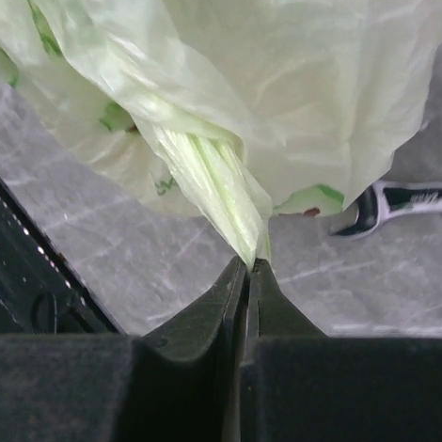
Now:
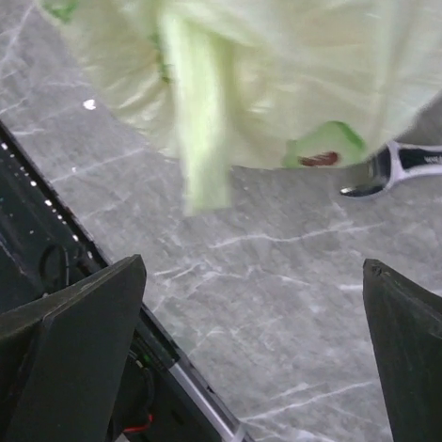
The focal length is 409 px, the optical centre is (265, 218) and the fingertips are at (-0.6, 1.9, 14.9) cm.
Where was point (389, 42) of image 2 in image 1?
[353, 99]
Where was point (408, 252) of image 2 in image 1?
[399, 290]
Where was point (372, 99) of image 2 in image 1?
[344, 150]
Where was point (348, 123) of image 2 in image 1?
[324, 181]
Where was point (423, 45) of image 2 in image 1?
[390, 97]
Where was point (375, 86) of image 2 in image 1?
[344, 138]
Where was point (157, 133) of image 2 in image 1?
[132, 183]
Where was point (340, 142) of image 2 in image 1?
[320, 198]
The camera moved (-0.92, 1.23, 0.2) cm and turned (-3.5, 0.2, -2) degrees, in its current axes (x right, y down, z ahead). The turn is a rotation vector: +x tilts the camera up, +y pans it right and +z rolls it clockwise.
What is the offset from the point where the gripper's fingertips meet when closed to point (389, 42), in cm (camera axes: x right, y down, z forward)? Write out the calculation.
In image 1: (353, 99)
Lens distortion: small
Corrected for the turn = (353, 99) rotated by (3.5, -0.2, 2) degrees = (358, 75)
Disparity in y = 75 - 42 = 33 px
Pixels from centre = 75 - 218 = -143 px
Depth = (focal length · move down - pixels from centre · move ahead) / disparity = (409 · 1.23 - (-143) · 0.2) / 33 = (503.07 - (-28.6)) / 33 = 531.67 / 33 = 16.1 cm
Right of the camera = (x - centre x) · depth / focal length = (389 - 265) · 16.1 / 409 = 4.9 cm
Down from the camera = (y - centre y) · depth / focal length = (42 - 218) · 16.1 / 409 = -6.9 cm
Offset = (right, down, depth) - fingertips = (4.9, -6.9, 16.1) - (-0.6, 1.9, 14.9) = (5.5, -8.8, 1.2) cm
Is that point where the fingertips would close? no
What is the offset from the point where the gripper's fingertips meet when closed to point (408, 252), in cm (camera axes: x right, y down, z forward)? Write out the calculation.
In image 1: (399, 290)
Lens distortion: small
Corrected for the turn = (399, 290) rotated by (3.5, -0.2, 2) degrees = (394, 269)
Disparity in y = 269 - 252 = 17 px
Pixels from centre = 269 - 218 = 51 px
Depth = (focal length · move down - pixels from centre · move ahead) / disparity = (409 · 1.23 - 51 · 0.2) / 17 = (503.07 - 10.2) / 17 = 492.87 / 17 = 29.0 cm
Right of the camera = (x - centre x) · depth / focal length = (408 - 265) · 29.0 / 409 = 10.1 cm
Down from the camera = (y - centre y) · depth / focal length = (252 - 218) · 29.0 / 409 = 2.4 cm
Offset = (right, down, depth) - fingertips = (10.1, 2.4, 29.0) - (-0.6, 1.9, 14.9) = (10.7, 0.5, 14.1) cm
Is that point where the fingertips would close? no
